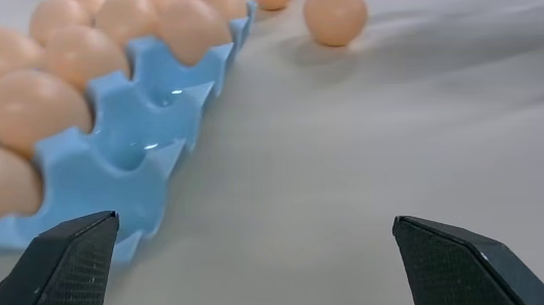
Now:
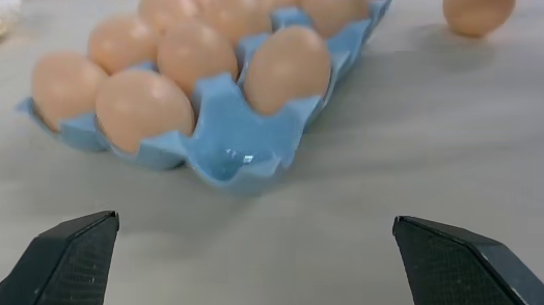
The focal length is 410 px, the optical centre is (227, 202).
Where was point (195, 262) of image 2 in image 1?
out of view
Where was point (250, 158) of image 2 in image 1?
hidden
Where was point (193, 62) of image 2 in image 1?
[31, 119]
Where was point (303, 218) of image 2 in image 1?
[189, 285]
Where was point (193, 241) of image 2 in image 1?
out of view
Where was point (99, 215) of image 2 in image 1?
on the gripper
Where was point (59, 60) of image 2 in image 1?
out of view
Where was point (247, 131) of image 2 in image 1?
[109, 192]
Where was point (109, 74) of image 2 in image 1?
out of view
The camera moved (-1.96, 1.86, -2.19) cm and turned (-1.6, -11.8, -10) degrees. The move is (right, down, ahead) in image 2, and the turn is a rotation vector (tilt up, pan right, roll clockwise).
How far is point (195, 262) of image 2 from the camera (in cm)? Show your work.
In image 1: out of view, so can't triangulate
Depth by eye ≈ 15.3 cm
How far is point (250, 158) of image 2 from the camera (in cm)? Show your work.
In image 1: hidden, so can't triangulate
Depth by eye ≈ 17.8 cm
